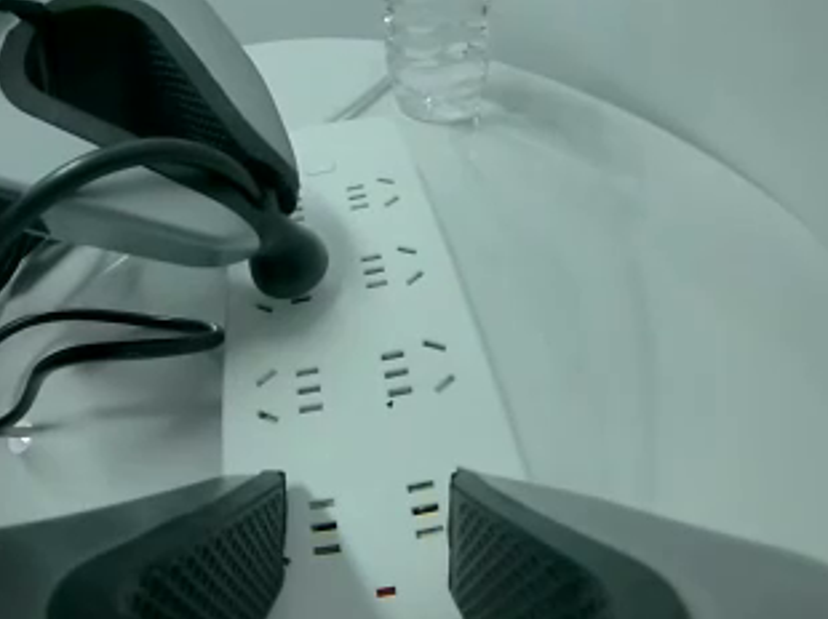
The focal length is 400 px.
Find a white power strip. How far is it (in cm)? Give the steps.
Position in the image: (364, 390)
Edges: (224, 418), (485, 359)
Span in pixels = √((485 - 224)² + (418 - 359)²) = 268 px
True span ≈ 8.8 cm
Distance from the camera = focal length · true span / span in pixels = 400 · 8.8 / 268 = 13.1 cm
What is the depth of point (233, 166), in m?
0.105
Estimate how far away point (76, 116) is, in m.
0.085
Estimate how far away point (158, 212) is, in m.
0.092
